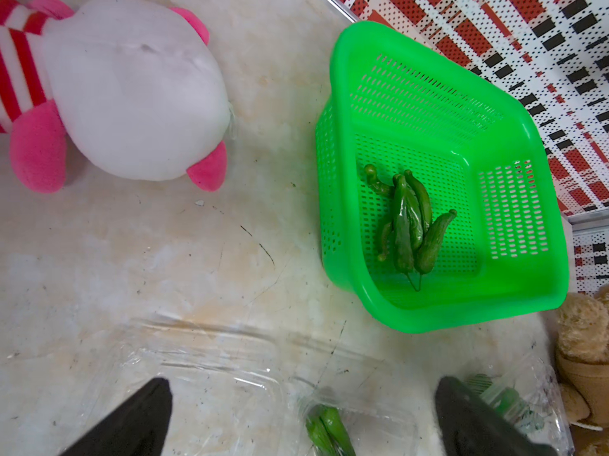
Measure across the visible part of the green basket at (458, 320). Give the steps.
Real span ≈ 26.9 cm
Edge pixels: (403, 35), (458, 326)
Span in pixels = √((458 − 403)² + (326 − 35)²) = 296 px
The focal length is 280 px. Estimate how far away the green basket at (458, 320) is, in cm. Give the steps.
Distance = focal length × real span ÷ span in pixels = 280 × 26.9 ÷ 296 = 25.4 cm
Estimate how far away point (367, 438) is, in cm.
29.2
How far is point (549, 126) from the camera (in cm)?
54.1
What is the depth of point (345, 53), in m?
0.235
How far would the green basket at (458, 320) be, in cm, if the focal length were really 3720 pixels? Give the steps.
Distance = focal length × real span ÷ span in pixels = 3720 × 26.9 ÷ 296 = 338.1 cm
